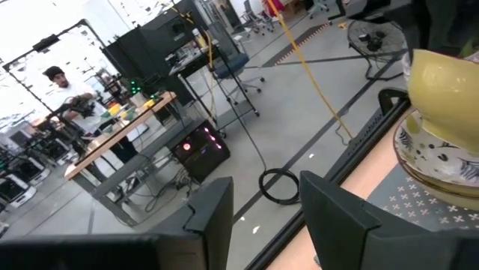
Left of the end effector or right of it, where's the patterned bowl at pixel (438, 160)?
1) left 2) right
2
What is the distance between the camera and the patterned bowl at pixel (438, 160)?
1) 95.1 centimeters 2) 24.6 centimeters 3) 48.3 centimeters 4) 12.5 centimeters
2
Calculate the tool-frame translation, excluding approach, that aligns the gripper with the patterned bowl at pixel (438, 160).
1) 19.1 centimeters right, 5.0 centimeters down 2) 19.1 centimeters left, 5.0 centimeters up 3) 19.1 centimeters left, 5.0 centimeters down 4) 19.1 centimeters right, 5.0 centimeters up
1
